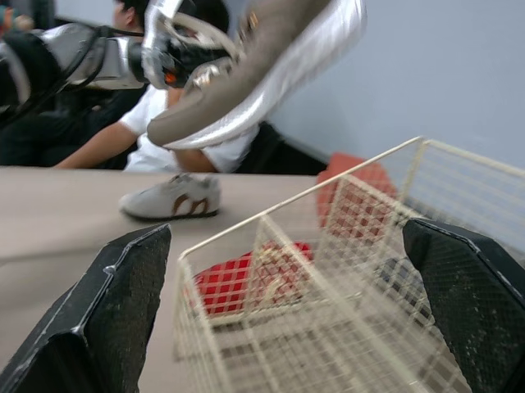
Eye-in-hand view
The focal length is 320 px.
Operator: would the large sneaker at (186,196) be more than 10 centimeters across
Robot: no
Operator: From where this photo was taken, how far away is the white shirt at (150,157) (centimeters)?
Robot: 94.9
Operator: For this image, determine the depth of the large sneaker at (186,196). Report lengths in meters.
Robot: 0.492
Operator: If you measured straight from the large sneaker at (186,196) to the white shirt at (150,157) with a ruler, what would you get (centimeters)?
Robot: 51.9
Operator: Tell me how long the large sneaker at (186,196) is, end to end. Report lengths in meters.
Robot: 0.153
